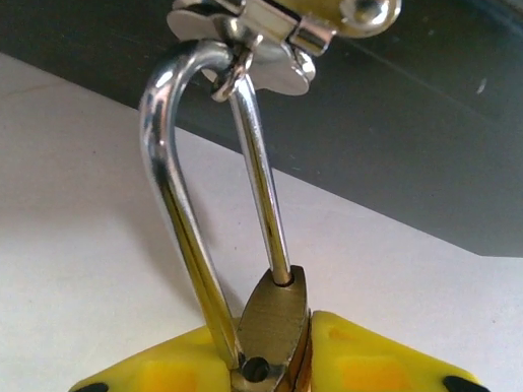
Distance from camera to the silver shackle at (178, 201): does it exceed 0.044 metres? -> Yes.
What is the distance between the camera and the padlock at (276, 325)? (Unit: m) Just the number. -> 0.083
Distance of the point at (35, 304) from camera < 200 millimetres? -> Yes.
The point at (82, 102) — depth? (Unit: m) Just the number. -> 0.105
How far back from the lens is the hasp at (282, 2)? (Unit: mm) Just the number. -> 49
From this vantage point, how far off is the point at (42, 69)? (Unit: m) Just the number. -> 0.102
